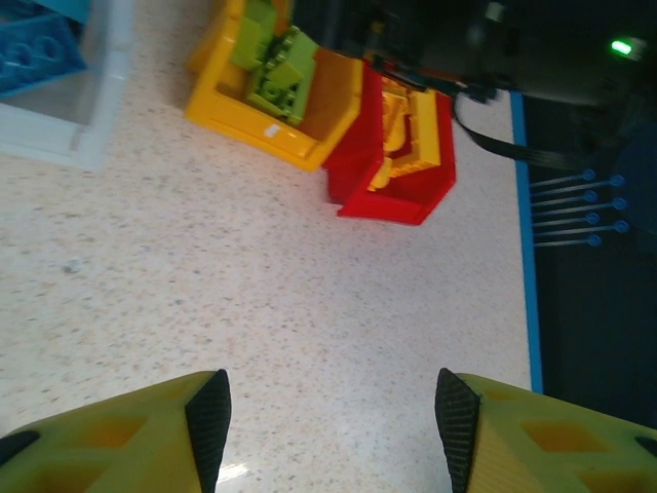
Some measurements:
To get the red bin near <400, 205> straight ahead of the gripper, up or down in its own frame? In the gripper frame, pointing straight at the red bin near <400, 205> requires the gripper to move down.
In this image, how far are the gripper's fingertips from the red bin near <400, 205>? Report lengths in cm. It measures 33.0 centimetres.
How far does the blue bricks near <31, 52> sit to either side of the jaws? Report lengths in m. Approximately 0.173 metres to the left.
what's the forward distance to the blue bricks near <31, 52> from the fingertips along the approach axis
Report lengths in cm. The blue bricks near <31, 52>: 17.9 centimetres.
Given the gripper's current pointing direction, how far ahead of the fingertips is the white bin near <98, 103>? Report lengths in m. Looks like 0.158 metres.
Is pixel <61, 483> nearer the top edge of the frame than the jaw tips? No.
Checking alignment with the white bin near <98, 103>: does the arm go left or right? Confirmed: left.
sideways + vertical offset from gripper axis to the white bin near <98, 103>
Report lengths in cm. Move the gripper 13.0 centimetres to the left and 4.4 centimetres up.
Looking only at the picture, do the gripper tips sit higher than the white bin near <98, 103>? No.
